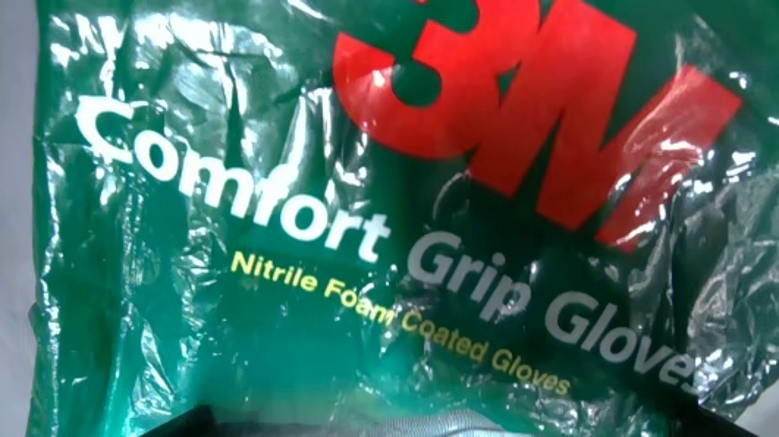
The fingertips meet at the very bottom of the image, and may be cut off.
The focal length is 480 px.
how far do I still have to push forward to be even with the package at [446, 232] 0.005 metres.
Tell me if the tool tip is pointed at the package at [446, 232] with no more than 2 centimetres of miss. Nope
